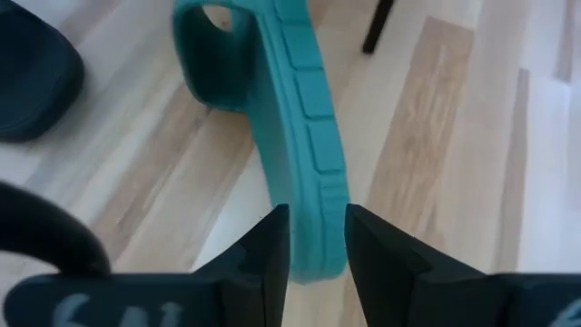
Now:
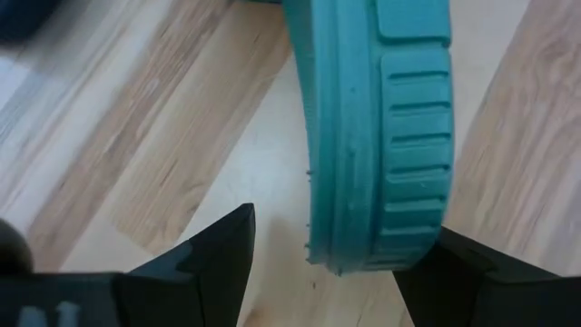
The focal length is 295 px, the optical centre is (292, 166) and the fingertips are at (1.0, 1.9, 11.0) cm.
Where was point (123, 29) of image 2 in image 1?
[122, 130]
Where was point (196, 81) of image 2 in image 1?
[187, 168]
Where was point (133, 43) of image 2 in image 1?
[132, 140]
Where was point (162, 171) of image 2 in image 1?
[165, 234]
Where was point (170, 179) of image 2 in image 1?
[172, 240]
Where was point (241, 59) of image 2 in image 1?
[220, 152]
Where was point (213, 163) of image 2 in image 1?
[205, 227]
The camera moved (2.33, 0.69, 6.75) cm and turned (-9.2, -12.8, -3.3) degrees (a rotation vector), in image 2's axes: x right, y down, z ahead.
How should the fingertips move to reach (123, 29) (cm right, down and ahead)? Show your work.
In image 1: (122, 130)
Lens distortion: small
With the camera's turn undone = (122, 130) rotated by (9.2, 12.8, 3.3) degrees = (200, 79)
Shift in x = 200 − 123 = 77 px
Pixels from centre = 200 − 292 = -92 px
Depth = (focal length × move right − pixels from centre × move ahead) ÷ shift = (295 × 2.33 − (-92) × 6.75) ÷ 77 = (687.35 − (-621)) ÷ 77 = 1308.35 ÷ 77 = 17.0 cm
Right of the camera = (x − centre x) × depth ÷ focal length = (123 − 292) × 17.0 ÷ 295 = -9.7 cm
Down from the camera = (y − centre y) × depth ÷ focal length = (29 − 166) × 17.0 ÷ 295 = -7.9 cm
Offset = (right, down, depth) − fingertips = (-9.7, -7.9, 17.0) − (1.0, 1.9, 11.0) = (-10.7, -9.8, 6.0) cm
Between the fingers? no
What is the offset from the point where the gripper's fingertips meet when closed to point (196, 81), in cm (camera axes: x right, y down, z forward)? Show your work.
In image 1: (187, 168)
Lens distortion: small
With the camera's turn undone = (187, 168) rotated by (9.2, 12.8, 3.3) degrees = (257, 117)
Shift in x = 257 − 196 = 61 px
Pixels from centre = 257 − 292 = -35 px
Depth = (focal length × move right − pixels from centre × move ahead) ÷ shift = (295 × 2.33 − (-35) × 6.75) ÷ 61 = (687.35 − (-236.25)) ÷ 61 = 923.6 ÷ 61 = 15.1 cm
Right of the camera = (x − centre x) × depth ÷ focal length = (196 − 292) × 15.1 ÷ 295 = -4.9 cm
Down from the camera = (y − centre y) × depth ÷ focal length = (81 − 166) × 15.1 ÷ 295 = -4.4 cm
Offset = (right, down, depth) − fingertips = (-4.9, -4.4, 15.1) − (1.0, 1.9, 11.0) = (-5.9, -6.3, 4.1) cm
Between the fingers? no
